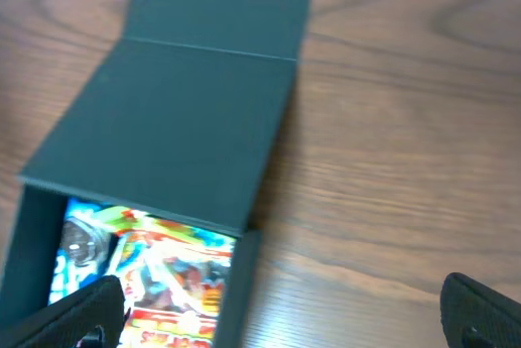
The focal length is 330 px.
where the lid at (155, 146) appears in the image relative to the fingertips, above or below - Above.
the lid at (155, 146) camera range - 11.0 inches.
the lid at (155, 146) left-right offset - Left 4.1 inches.
